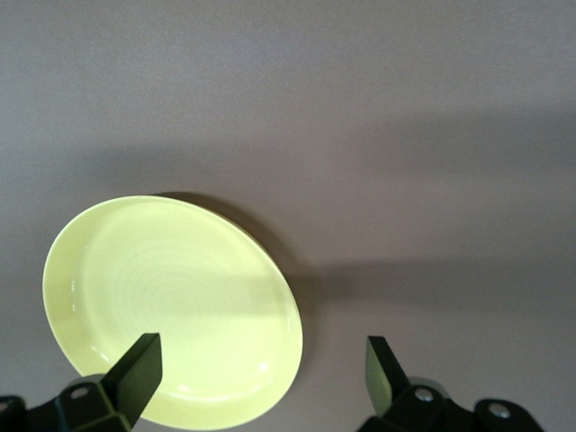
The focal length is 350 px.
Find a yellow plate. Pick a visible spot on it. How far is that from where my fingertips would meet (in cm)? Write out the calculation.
Where the fingertips would meet: at (267, 344), depth ~ 16.4 cm
Yellow plate: at (172, 307), depth ~ 24.9 cm
Ahead = object depth - fingertip depth = 24.9 - 16.4 = 8.5 cm
Right of the fingertips ~ -7.4 cm
Down from the fingertips ~ 0.5 cm
Straight-line distance = sqrt(ahead**2 + right**2 + down**2) = sqrt(8.5**2 + (-7.4)**2 + 0.5**2) = 11.3 cm
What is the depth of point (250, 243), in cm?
21.0
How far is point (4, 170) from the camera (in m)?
0.237
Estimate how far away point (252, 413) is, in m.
0.251
